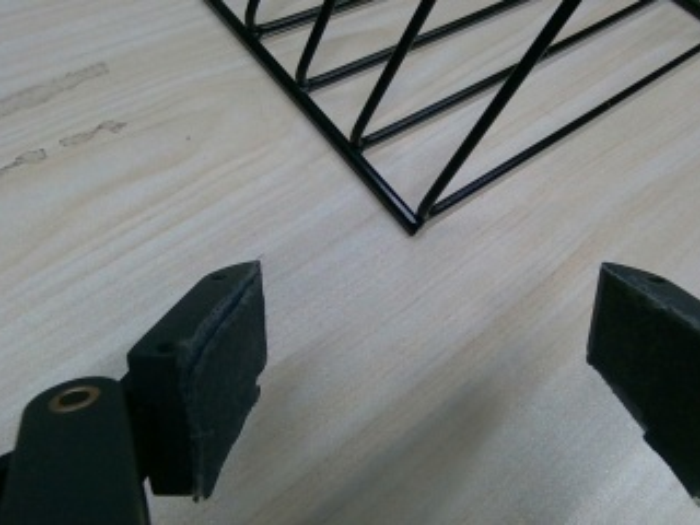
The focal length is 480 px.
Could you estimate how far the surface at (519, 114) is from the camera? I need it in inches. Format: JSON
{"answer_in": 6.7}
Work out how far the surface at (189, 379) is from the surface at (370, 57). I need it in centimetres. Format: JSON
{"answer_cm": 14.7}
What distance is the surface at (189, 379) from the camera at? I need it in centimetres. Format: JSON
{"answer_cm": 6.6}
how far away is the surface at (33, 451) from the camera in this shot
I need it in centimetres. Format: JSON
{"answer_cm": 5.6}
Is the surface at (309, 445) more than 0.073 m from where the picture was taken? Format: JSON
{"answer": true}
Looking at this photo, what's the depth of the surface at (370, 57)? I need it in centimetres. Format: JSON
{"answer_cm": 17.6}
